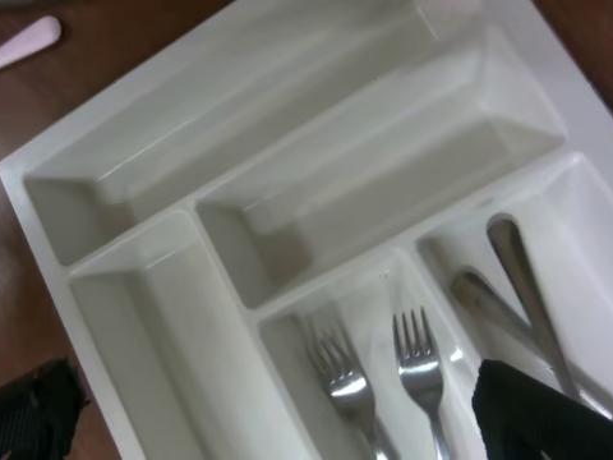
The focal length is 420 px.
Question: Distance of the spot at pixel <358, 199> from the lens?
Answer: 28.6 cm.

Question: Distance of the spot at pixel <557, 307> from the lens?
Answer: 26.4 cm.

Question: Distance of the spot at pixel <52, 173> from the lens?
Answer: 28.3 cm.

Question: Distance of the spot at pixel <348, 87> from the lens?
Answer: 29.2 cm.

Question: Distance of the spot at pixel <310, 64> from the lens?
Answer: 29.5 cm.

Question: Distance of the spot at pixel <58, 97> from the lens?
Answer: 32.5 cm.

